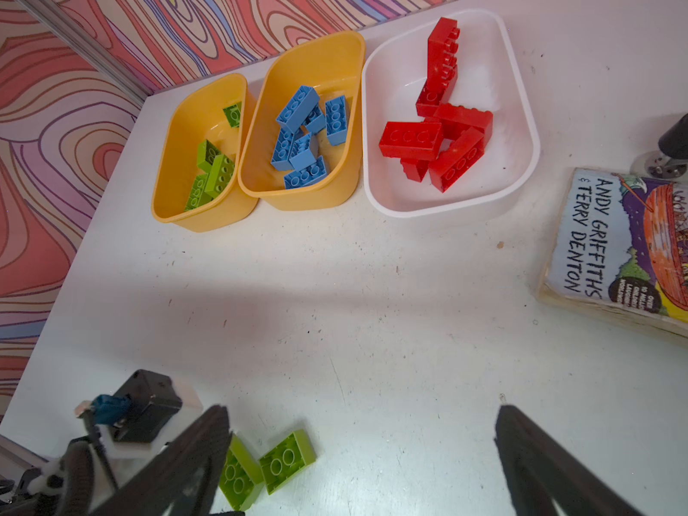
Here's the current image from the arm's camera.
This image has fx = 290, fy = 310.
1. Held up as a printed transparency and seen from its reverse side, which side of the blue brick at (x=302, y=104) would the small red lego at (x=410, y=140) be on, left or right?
left
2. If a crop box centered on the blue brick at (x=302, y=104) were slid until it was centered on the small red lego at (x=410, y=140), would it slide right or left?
right
